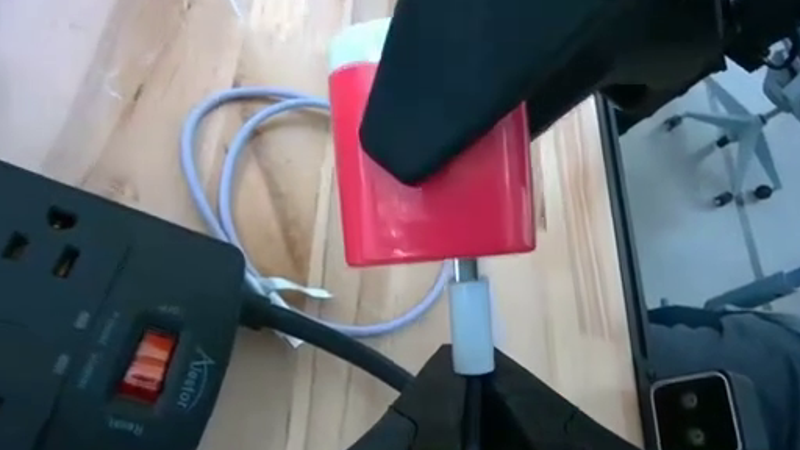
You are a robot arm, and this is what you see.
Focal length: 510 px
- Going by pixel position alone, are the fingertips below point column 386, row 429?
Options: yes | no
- no
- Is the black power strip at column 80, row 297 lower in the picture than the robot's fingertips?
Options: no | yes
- no
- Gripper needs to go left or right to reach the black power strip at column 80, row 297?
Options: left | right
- left
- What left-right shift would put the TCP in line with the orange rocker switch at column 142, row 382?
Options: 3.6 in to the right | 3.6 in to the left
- 3.6 in to the left
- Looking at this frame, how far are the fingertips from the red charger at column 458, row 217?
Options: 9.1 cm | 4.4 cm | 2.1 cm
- 4.4 cm
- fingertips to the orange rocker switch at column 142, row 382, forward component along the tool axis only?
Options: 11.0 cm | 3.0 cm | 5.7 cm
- 3.0 cm
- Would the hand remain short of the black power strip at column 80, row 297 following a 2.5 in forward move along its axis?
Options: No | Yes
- No
